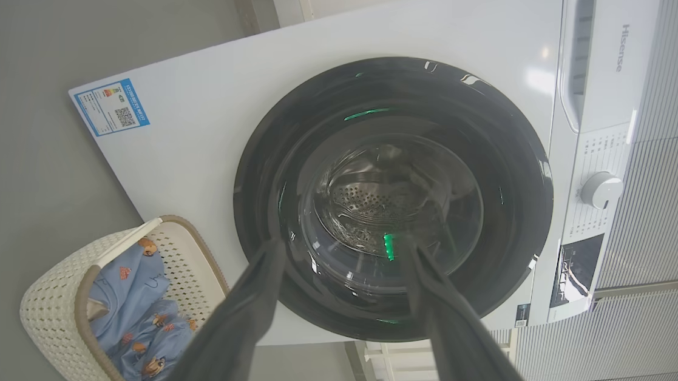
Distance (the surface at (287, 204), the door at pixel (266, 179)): 5.5 cm
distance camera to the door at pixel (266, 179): 43.6 cm
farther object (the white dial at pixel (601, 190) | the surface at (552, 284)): the surface at (552, 284)
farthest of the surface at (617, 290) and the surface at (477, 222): the surface at (617, 290)
